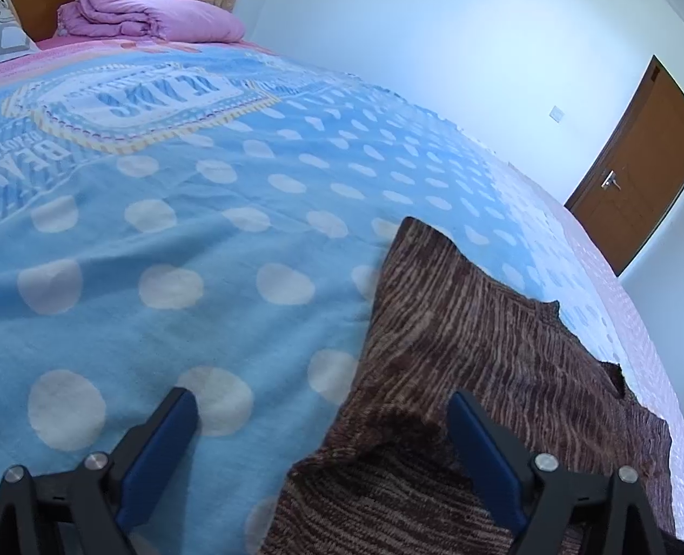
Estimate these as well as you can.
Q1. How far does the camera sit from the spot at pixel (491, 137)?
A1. 185.8 cm

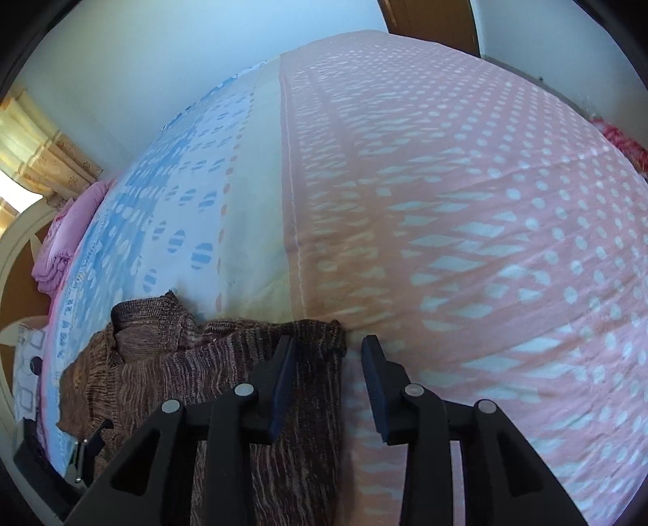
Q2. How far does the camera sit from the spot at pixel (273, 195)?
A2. 20.3 cm

